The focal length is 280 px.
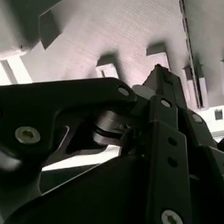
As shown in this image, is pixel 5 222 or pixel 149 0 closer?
pixel 5 222

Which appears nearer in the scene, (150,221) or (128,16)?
(150,221)

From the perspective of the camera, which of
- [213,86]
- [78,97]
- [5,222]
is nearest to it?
[5,222]

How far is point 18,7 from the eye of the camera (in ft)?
0.365

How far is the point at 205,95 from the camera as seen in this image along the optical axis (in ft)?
0.794

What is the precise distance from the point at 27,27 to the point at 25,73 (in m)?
0.179

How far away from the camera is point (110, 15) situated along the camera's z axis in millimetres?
238

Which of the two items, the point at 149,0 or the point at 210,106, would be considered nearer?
the point at 149,0

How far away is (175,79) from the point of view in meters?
0.159

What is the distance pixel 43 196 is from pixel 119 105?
0.053m

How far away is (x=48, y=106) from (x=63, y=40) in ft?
0.576

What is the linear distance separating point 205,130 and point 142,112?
2.9 centimetres

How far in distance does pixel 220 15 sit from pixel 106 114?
168mm

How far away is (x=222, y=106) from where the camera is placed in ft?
0.921

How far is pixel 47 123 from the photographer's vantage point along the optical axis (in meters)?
0.086

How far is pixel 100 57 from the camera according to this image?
26.0 centimetres

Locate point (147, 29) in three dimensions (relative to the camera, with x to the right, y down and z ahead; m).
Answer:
(0.031, -0.072, 0.240)

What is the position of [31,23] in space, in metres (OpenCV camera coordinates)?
(-0.033, -0.037, 0.118)

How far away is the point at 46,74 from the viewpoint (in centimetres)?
27.8

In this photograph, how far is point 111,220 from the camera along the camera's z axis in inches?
2.71

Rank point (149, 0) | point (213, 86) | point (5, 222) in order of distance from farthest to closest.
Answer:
point (213, 86) > point (149, 0) > point (5, 222)

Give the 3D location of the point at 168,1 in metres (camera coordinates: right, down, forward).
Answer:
(0.046, -0.091, 0.225)

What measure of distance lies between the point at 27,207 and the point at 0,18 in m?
0.074
